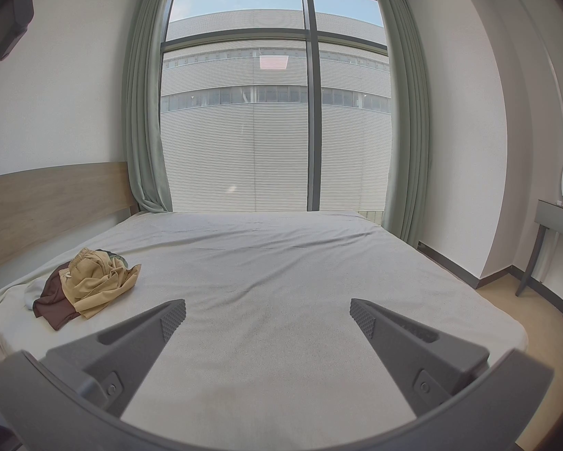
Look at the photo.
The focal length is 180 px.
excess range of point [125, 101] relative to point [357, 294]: 0.44m
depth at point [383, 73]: 1.20m
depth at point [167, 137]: 1.29m
